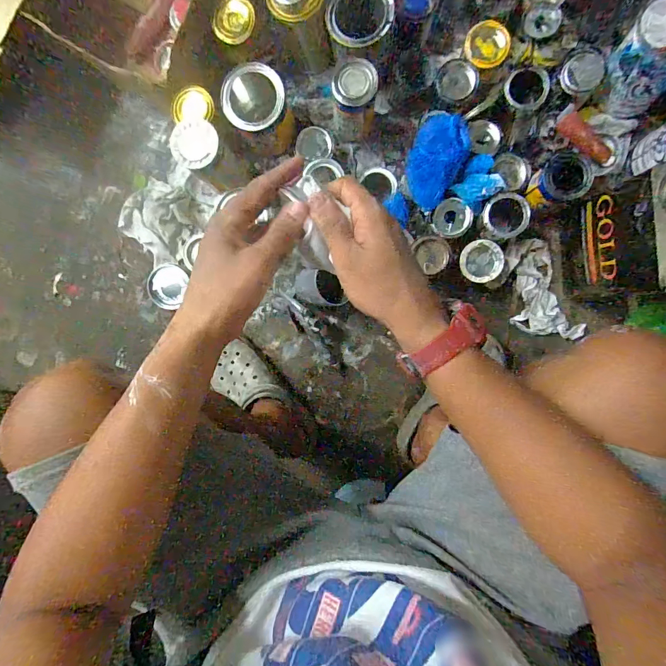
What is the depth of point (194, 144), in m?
0.574
